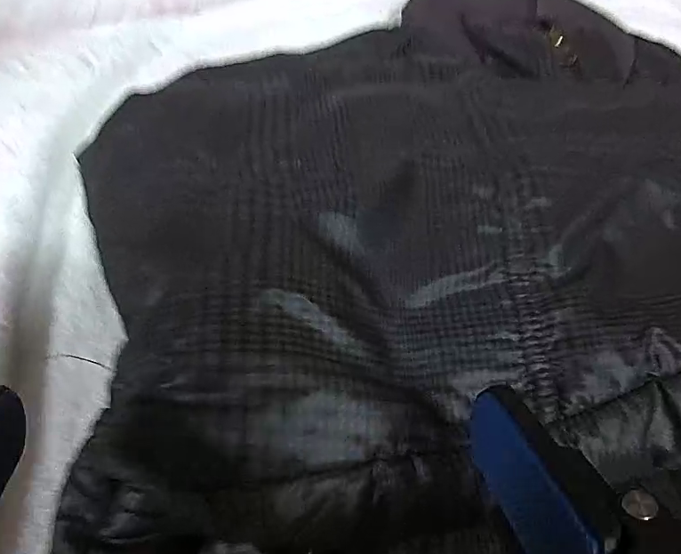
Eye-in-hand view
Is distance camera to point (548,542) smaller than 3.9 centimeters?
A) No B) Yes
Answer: A) No
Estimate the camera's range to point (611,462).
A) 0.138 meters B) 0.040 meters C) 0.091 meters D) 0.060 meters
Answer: A) 0.138 meters
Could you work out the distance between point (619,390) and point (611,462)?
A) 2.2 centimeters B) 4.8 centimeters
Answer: A) 2.2 centimeters
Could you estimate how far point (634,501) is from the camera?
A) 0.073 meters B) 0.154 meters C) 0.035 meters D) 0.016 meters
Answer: A) 0.073 meters
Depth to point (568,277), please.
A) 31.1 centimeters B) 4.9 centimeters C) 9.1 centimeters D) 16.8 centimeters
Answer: D) 16.8 centimeters
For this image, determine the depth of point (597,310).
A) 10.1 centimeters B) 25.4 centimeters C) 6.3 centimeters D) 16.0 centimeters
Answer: D) 16.0 centimeters
